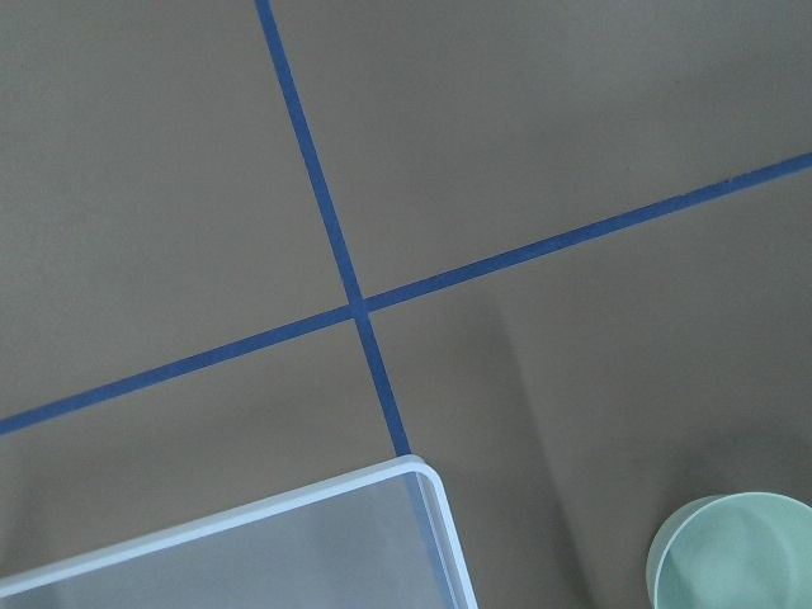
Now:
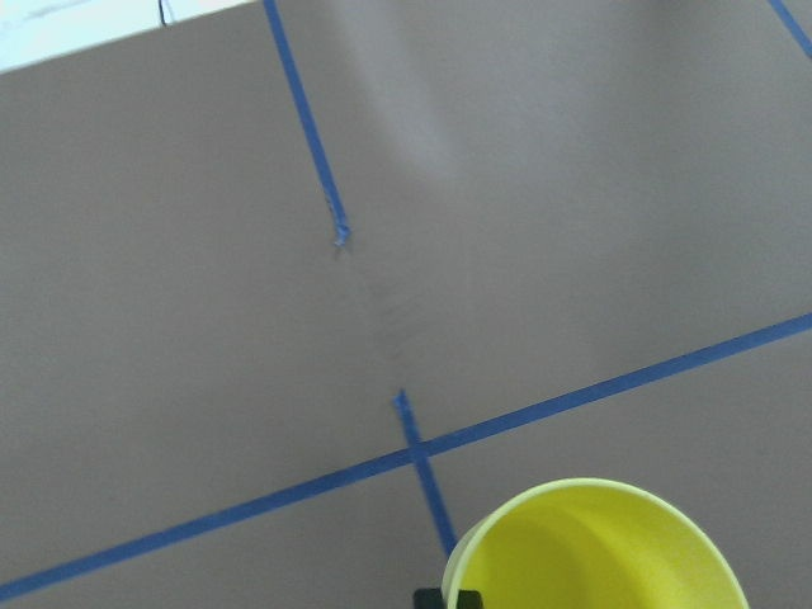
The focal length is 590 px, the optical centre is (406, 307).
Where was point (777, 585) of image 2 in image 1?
out of view
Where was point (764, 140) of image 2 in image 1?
out of view
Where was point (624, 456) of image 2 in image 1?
out of view
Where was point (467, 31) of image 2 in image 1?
out of view
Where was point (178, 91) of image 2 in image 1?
out of view
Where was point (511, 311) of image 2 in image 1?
out of view
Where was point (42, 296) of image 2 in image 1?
out of view
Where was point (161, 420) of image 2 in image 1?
[491, 90]
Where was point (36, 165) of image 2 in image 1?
out of view
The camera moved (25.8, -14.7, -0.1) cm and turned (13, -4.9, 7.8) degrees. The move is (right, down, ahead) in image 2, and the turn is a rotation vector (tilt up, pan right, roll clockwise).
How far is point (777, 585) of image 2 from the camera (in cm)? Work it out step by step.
Match in image 1: out of view, so can't triangulate
Depth ≈ 34.5 cm
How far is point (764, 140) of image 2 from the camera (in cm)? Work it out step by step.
Match in image 1: out of view, so can't triangulate
Depth ≈ 43.3 cm
